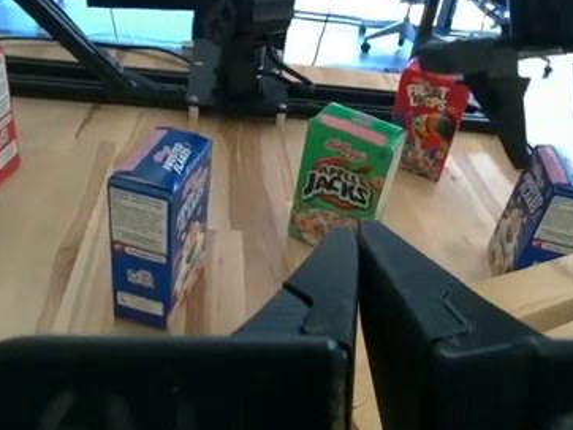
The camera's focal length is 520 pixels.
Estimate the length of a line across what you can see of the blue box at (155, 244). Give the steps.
True size ~ 13.6 cm
Edge pixels: (151, 324), (162, 128)
Apparent size = sqrt((162 - 151)**2 + (324 - 128)**2) = 196 px
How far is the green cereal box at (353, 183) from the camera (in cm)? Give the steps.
True size ~ 7.5 cm
Edge pixels: (300, 167), (387, 193)
Apparent size = sqrt((387 - 300)**2 + (193 - 167)**2) = 91 px
Distance = focal length * true size / apparent size = 520 * 7.5 / 91 = 42.9 cm
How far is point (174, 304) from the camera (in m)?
0.358
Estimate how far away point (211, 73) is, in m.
0.676
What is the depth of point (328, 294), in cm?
7.0
